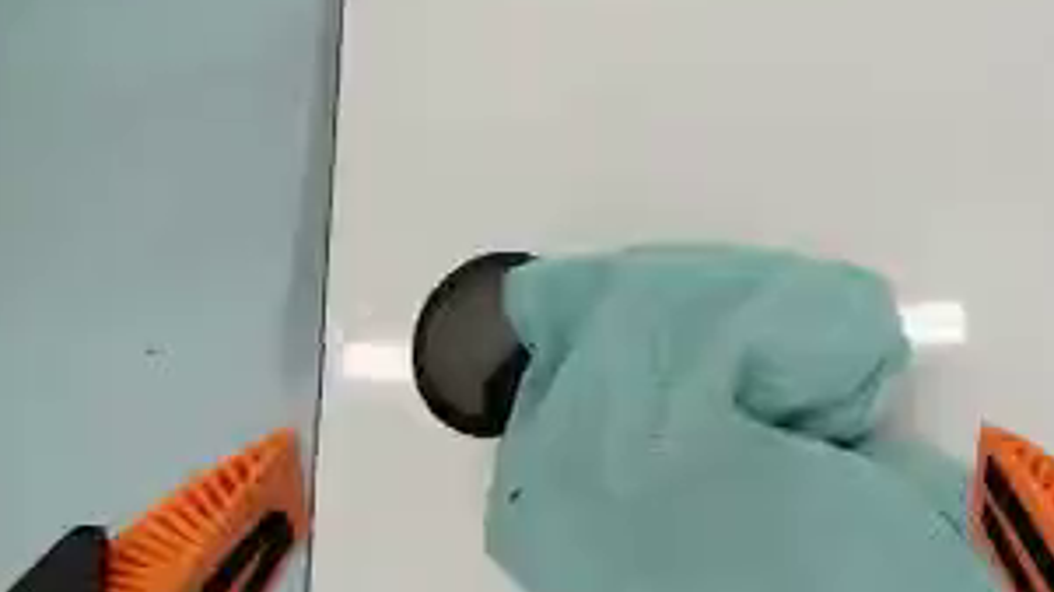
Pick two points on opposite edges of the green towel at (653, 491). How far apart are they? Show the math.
Real size ≈ 17.6 cm
Endpoints: (487, 513), (938, 455)
Size in the image = √((938 - 487)² + (513 - 455)²) = 455 px
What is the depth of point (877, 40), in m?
0.388
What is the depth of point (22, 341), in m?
1.442
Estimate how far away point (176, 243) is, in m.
1.413
